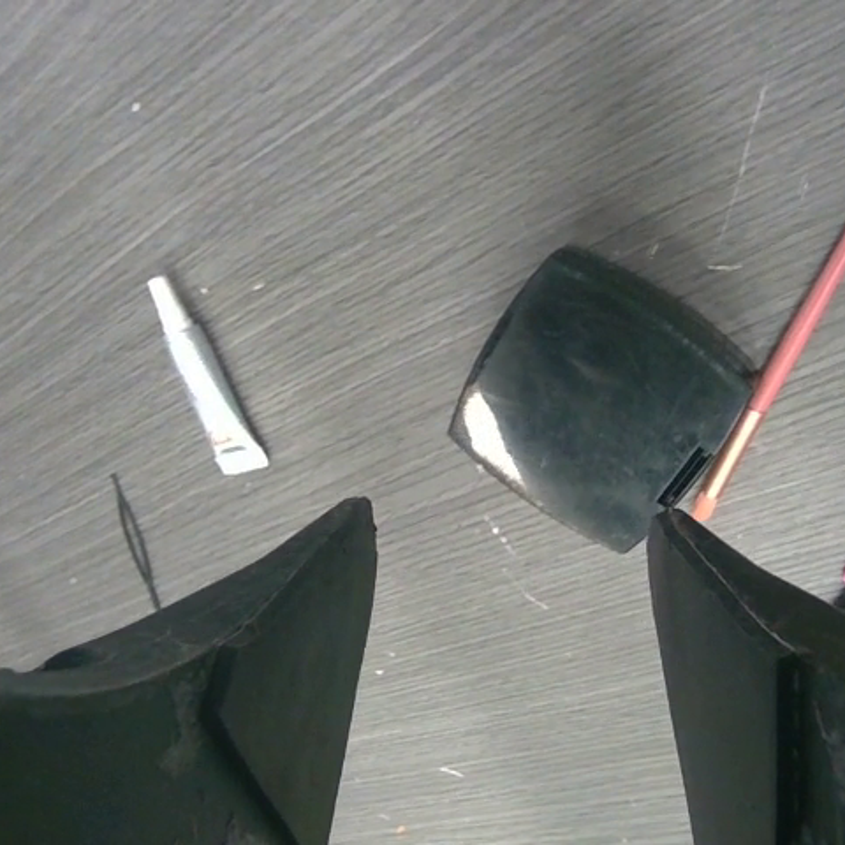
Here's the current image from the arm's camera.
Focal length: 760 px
Input: Sliding the white tube away from the black compact? Push it left or right, as the camera sees it?
Output: left
Input: Which is horizontally closer to the right edge of the image, the black compact or the white tube?
Output: the black compact
